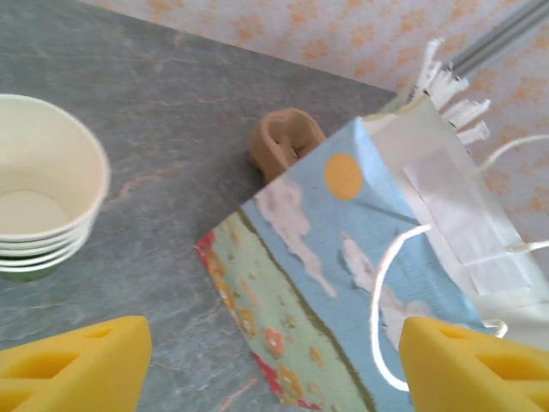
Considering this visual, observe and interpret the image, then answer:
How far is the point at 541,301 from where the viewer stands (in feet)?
0.882

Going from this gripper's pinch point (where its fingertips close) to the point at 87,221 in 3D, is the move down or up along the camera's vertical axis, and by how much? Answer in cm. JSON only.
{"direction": "up", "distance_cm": 2.6}

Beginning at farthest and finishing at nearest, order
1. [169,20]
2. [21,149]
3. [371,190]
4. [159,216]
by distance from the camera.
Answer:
[169,20] → [159,216] → [21,149] → [371,190]

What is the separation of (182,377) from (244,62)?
0.483 metres

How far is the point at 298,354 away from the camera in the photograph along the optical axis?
325 mm

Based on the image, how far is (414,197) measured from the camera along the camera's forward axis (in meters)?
0.316

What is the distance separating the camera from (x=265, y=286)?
12.87 inches

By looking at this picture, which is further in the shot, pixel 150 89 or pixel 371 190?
pixel 150 89

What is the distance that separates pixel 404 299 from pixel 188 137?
1.133 ft

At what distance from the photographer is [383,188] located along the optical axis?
19.6cm

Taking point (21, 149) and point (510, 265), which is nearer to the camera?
point (21, 149)

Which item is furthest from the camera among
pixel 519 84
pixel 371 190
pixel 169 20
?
pixel 519 84

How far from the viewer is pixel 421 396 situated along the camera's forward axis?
82 mm

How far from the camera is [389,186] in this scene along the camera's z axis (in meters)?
0.194

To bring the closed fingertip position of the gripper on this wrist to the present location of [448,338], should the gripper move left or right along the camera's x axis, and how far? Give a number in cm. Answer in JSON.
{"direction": "right", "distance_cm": 3.9}

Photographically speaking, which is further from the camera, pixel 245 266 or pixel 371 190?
pixel 245 266

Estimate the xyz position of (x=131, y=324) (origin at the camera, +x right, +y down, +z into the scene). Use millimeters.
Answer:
(-35, 30, 84)

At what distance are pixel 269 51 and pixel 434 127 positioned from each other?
1.425 feet

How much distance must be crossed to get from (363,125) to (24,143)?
217mm

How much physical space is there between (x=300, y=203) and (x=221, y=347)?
0.217 meters

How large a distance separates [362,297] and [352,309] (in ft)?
0.070

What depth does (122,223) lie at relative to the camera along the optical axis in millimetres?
369

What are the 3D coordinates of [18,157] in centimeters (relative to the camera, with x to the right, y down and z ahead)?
(-17.2, -3.4, 22.9)

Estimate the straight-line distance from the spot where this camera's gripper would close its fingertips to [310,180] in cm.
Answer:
15.2

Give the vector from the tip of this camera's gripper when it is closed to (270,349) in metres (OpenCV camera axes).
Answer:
(-0.001, 0.117, 0.263)

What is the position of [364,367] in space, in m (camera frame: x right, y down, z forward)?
(0.076, 0.130, 0.272)

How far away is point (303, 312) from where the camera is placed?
0.303 meters
